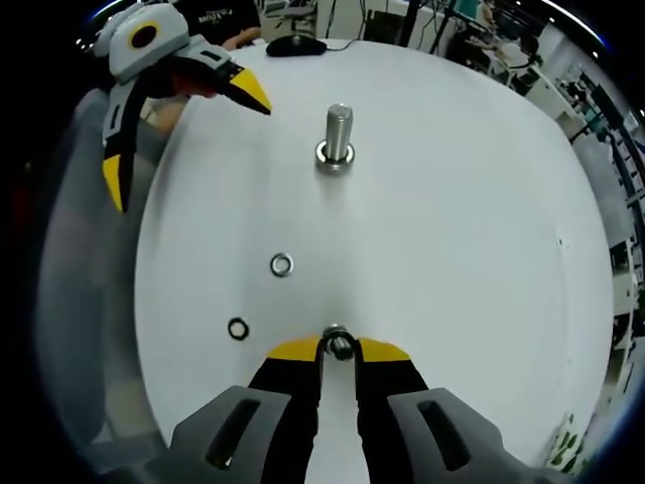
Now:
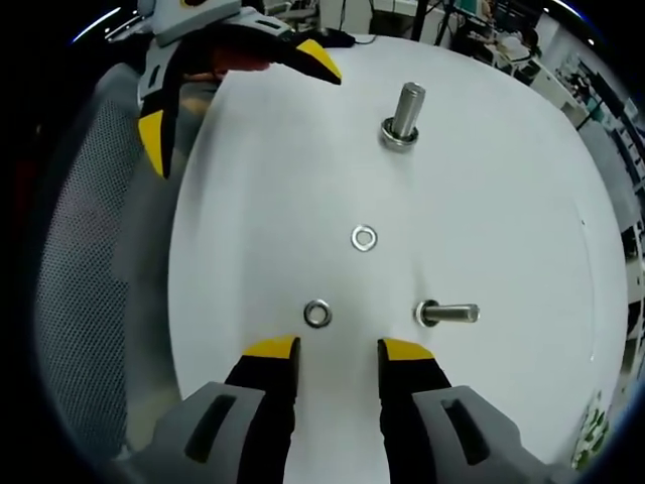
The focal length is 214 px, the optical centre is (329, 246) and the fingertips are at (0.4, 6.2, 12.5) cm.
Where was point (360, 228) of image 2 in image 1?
[280, 256]
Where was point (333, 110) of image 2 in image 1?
[278, 131]
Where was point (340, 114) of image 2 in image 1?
[284, 135]
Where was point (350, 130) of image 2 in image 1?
[289, 153]
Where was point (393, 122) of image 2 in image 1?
[326, 145]
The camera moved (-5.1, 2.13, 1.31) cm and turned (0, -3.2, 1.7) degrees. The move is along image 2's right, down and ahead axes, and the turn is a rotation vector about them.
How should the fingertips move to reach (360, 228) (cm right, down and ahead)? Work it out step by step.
In image 1: (280, 256)
Lens distortion: small
Corrected for the turn = (280, 256) rotated by (0, 3.2, -1.7) degrees = (293, 257)
Shift in x = 293 - 360 = -67 px
Pixels from centre = 293 - 329 = -36 px
Depth = (focal length × move right - pixels from centre × move ahead) / shift = (214 × (-5.1) - (-36) × 1.31) / (-67) = (-1091.4 - (-47.16)) / (-67) = -1044.24 / (-67) = 15.6 cm
Right of the camera = (x - centre x) × depth / focal length = (360 - 329) × 15.6 / 214 = 2.3 cm
Down from the camera = (y - centre y) × depth / focal length = (228 - 246) × 15.6 / 214 = -1.3 cm
Offset = (right, down, depth) - fingertips = (2.3, -1.3, 15.6) - (0.4, 6.2, 12.5) = (1.9, -7.5, 3.1) cm
Between the fingers? no
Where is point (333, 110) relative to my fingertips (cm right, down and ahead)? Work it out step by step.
In image 1: (278, 131)
Lens distortion: too large to triangulate
Depth ≈ 19.5 cm
Right of the camera ≈ 0.4 cm
Down from the camera ≈ -14.6 cm
Offset = (right, down, depth) - fingertips = (0.4, -14.6, 19.5) - (0.4, 6.2, 12.5) = (0.0, -20.8, 7.0) cm
Between the fingers? no
